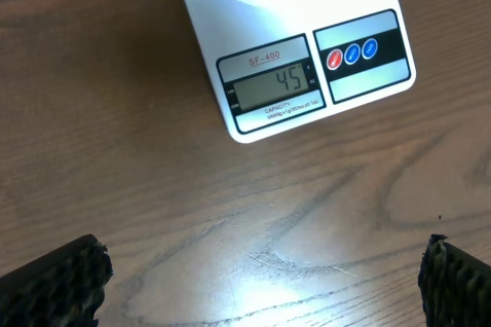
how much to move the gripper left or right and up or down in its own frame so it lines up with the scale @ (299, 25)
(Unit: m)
Move 0.023 metres right and 0.042 metres up.

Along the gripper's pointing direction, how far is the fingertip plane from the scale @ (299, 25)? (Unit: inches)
I'd say 7.1 inches.

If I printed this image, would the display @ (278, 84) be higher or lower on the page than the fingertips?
In the image, the display @ (278, 84) appears higher than the fingertips.

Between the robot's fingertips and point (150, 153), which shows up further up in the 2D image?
In the 2D image, point (150, 153) appears further up.

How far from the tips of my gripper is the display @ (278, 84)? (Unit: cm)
16.1 centimetres from the fingertips.

